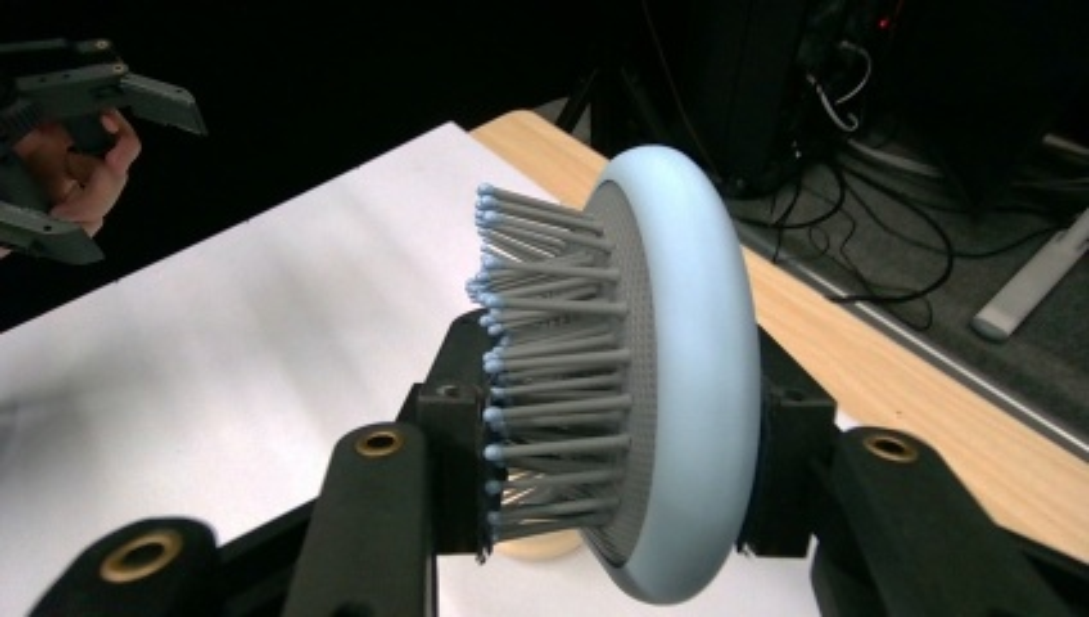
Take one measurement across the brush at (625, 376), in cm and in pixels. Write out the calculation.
Physical size ≈ 3.7 cm
Opposite edges: (492, 386), (759, 368)
Apparent size = √((759 - 492)² + (386 - 368)²) = 268 px
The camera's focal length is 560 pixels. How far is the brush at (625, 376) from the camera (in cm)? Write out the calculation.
Depth = focal length · physical size / apparent size = 560 · 3.7 / 268 = 7.7 cm
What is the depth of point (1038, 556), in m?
0.06
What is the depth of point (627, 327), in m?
0.08
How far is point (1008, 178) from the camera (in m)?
1.18
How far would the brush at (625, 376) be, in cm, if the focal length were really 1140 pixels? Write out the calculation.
Depth = focal length · physical size / apparent size = 1140 · 3.7 / 268 = 15.7 cm
